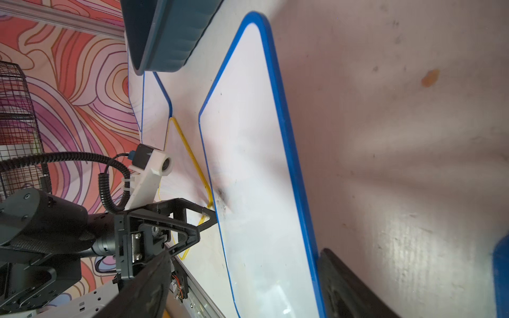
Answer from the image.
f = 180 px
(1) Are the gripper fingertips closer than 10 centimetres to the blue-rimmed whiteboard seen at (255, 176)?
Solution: Yes.
